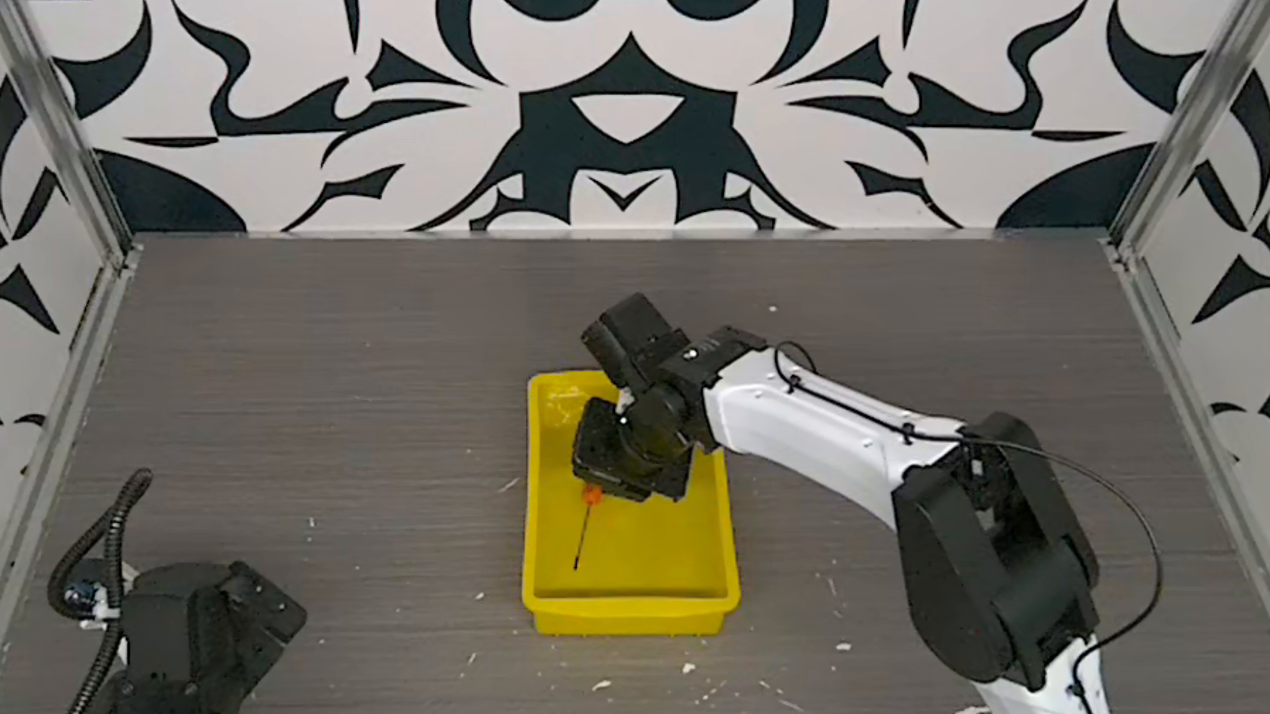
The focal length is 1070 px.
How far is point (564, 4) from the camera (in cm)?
106.3
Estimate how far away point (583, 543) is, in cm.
94.9
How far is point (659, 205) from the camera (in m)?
1.256
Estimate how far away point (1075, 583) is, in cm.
60.1
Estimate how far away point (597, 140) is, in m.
1.178
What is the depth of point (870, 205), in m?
1.249
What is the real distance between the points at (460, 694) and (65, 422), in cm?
54.3
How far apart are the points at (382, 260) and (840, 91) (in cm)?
54.7
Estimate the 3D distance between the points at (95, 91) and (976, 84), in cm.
93.1
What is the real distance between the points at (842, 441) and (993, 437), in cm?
8.6
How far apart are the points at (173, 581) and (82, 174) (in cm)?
69.1
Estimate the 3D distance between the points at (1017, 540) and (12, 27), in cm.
99.0
